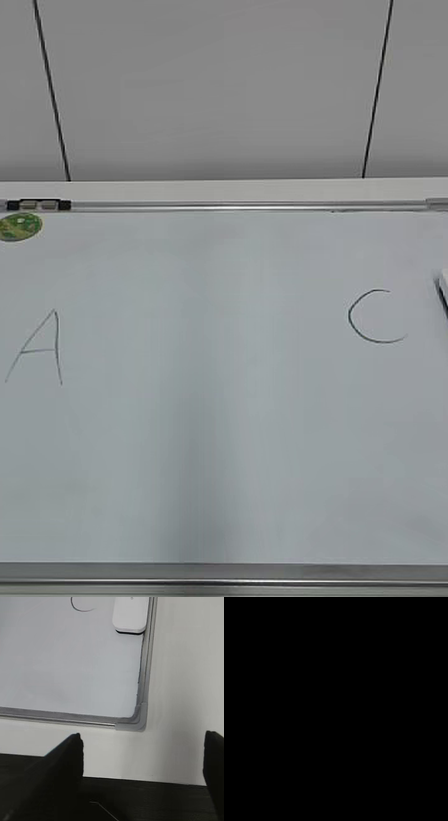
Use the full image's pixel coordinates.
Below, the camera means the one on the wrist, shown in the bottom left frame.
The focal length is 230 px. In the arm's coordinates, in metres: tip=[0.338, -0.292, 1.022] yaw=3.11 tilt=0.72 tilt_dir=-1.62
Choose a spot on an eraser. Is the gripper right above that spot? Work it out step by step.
Eraser: at (131, 613)
Where the gripper would land: (137, 763)
Gap right in the picture ≈ -0.011 m
Gap up in the picture ≈ 0.266 m
Picture right, in the arm's axes = (cos(yaw), sin(yaw)) = (cos(3.11), sin(3.11)) = (-1.000, 0.032)
Picture up, in the arm's axes = (-sin(yaw), cos(yaw)) = (-0.032, -1.000)
Move = gap right · picture right + gap up · picture up = -0.011 · (-1.000, 0.032) + 0.266 · (-0.032, -1.000) = (0.002, -0.266) m
Target = tip + move = (0.338, -0.292) + (0.002, -0.266) = (0.340, -0.558) m
Distance to move = √(0.002² + (-0.266)²) = 0.266 m
Lined up (within 0.02 m)? 0.266 ≥ 0.02, so no
